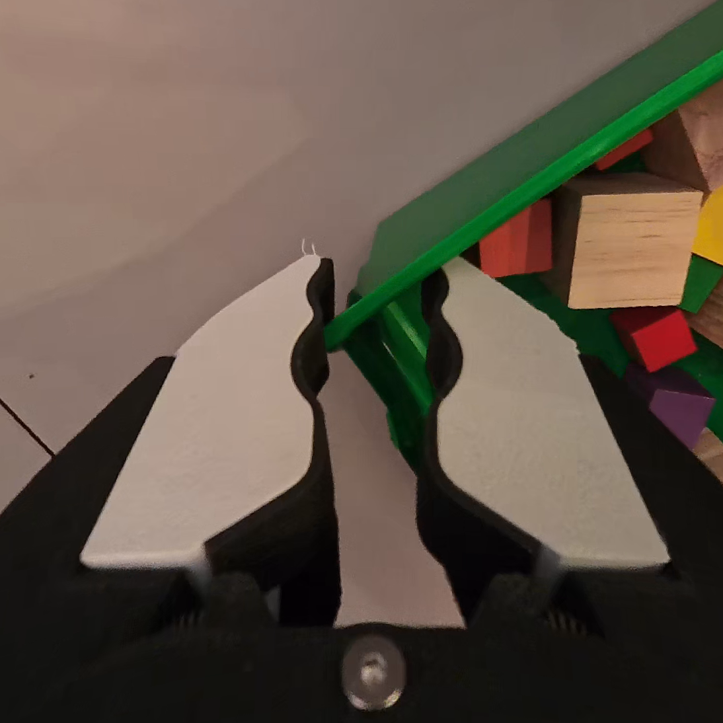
The green box at (635, 108) lies at a distance from the point at (431, 94) of about 97 mm.
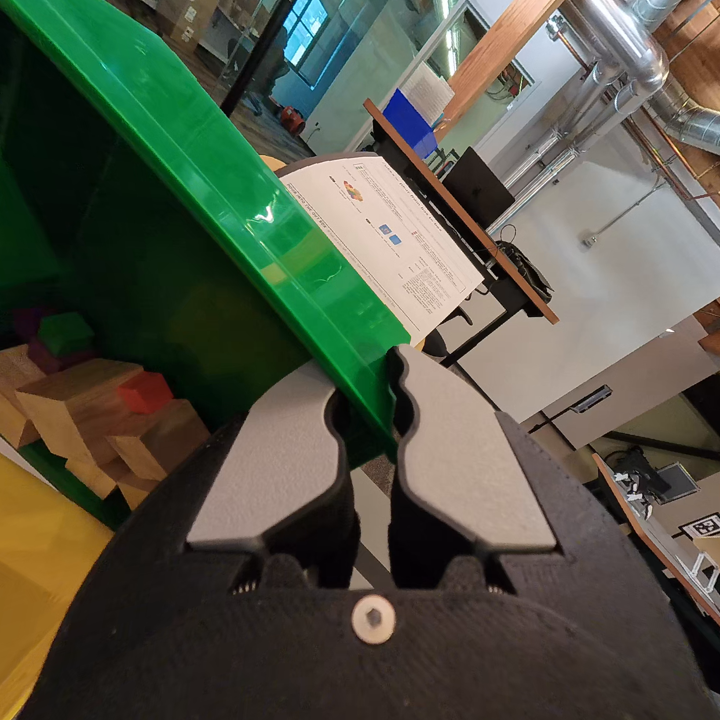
The green box at (169, 173) lies at a distance from the yellow box at (9, 562) of about 381 mm.
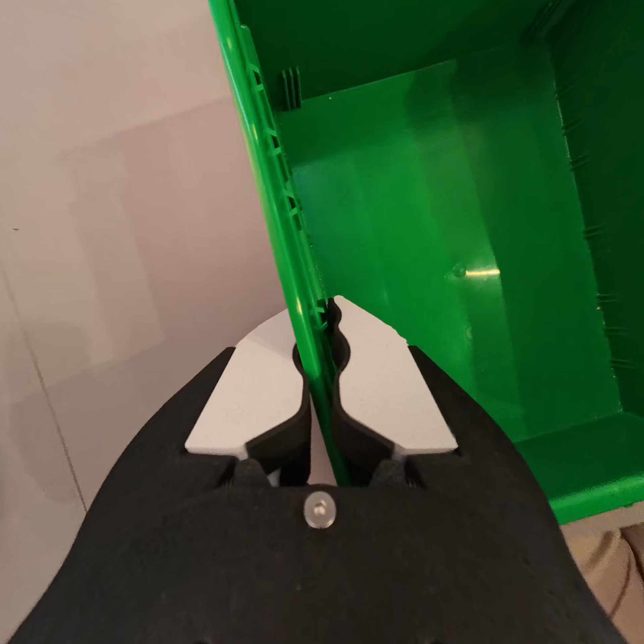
The green box at (435, 216) lies at a distance from the point at (128, 88) of about 237 mm.
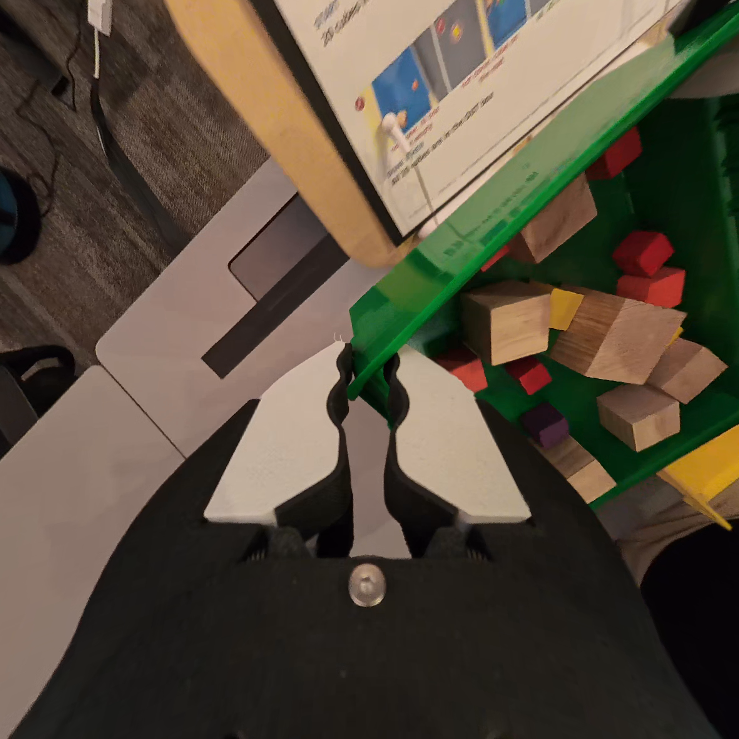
The point at (132, 71) lies at a distance from the green box at (480, 248) of about 1673 mm.
